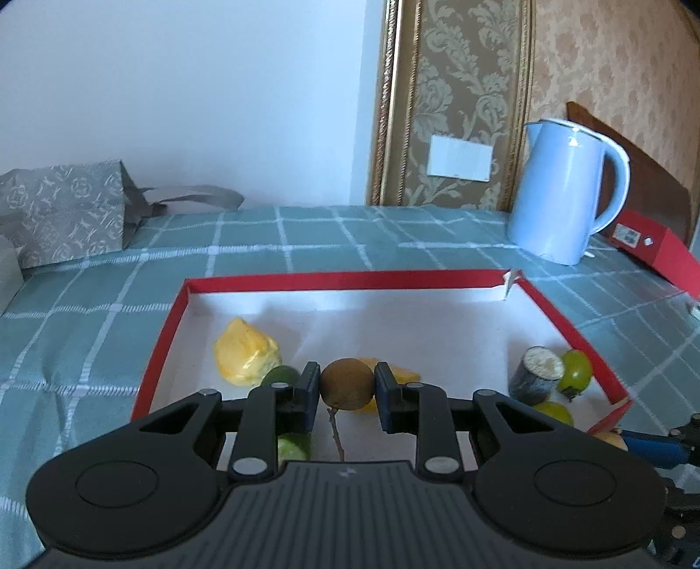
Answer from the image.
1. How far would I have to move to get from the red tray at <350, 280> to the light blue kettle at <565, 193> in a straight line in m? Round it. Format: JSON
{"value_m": 0.40}
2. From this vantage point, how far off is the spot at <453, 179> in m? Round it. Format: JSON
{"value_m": 0.68}
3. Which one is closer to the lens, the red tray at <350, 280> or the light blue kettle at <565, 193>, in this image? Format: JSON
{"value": "red tray"}
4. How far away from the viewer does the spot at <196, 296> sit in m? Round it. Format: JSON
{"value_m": 0.25}
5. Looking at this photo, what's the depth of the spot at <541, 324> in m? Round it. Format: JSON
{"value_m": 0.27}
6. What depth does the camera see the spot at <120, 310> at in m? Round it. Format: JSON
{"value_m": 0.25}
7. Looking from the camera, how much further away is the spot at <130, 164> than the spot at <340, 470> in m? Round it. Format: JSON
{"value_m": 0.47}
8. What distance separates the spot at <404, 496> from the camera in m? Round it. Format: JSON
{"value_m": 0.05}
